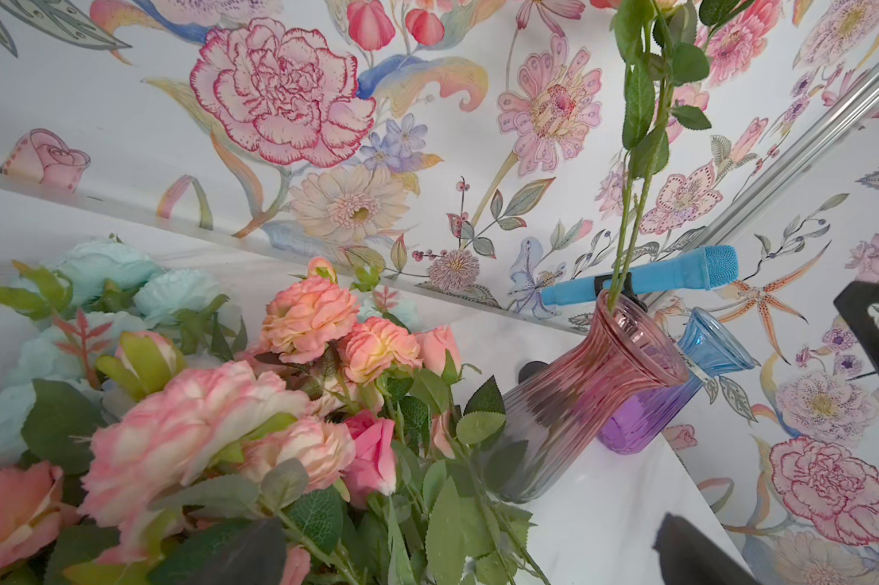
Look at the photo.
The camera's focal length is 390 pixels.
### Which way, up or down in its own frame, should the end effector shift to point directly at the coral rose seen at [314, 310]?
Down.

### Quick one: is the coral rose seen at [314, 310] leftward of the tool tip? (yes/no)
Yes.

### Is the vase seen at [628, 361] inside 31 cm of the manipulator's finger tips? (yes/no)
Yes.

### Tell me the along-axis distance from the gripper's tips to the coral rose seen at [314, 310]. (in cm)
18.0 cm.

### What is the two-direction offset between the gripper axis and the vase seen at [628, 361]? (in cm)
12.3 cm right; 7.5 cm down.

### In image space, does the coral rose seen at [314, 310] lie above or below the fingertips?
Above.

